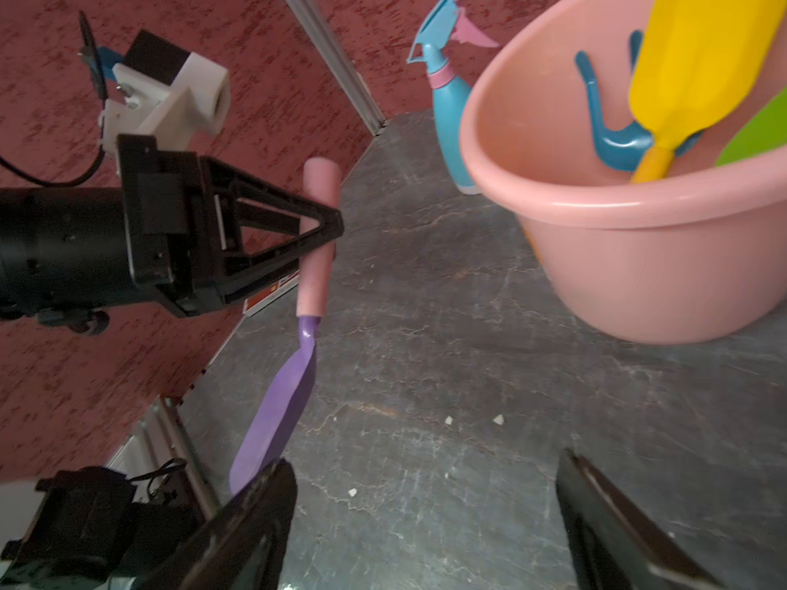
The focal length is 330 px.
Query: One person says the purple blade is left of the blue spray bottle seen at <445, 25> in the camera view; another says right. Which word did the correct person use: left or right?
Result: left
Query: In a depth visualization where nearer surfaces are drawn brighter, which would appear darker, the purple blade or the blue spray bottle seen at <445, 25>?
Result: the blue spray bottle
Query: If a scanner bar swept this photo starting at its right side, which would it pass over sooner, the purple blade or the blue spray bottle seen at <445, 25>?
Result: the blue spray bottle
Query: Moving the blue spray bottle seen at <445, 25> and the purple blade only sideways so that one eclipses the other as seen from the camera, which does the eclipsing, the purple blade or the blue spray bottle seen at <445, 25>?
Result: the purple blade
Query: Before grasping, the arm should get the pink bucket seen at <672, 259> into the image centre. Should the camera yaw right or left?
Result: right
